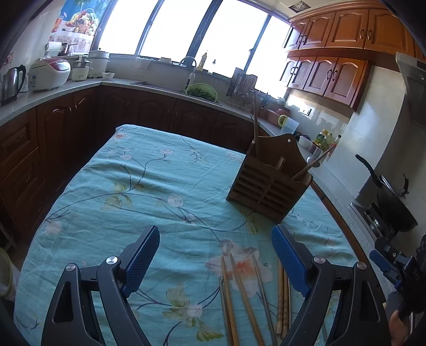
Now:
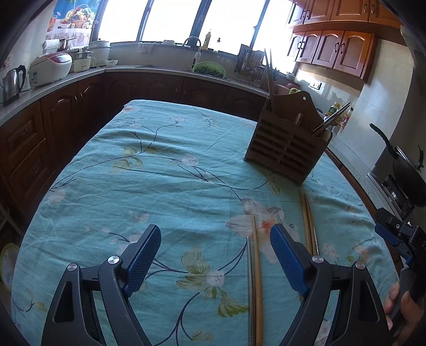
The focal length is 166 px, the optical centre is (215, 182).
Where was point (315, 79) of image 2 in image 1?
[306, 105]
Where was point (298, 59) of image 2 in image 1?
[290, 85]
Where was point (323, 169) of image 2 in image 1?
[304, 203]
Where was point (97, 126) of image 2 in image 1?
[88, 141]
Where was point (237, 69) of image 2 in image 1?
[229, 93]
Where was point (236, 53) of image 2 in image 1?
[230, 76]
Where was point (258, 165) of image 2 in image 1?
[240, 205]
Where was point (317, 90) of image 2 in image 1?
[307, 115]
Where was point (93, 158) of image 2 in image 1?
[85, 191]
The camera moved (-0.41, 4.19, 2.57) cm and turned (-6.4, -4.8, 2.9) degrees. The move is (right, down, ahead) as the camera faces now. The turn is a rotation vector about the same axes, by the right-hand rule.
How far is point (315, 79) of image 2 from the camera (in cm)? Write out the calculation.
In image 1: (306, 105)
Lens distortion: too large to triangulate
Estimated depth ~ 133.3 cm
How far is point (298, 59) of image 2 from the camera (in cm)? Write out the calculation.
In image 1: (290, 85)
Lens distortion: too large to triangulate
Estimated depth ~ 119.0 cm
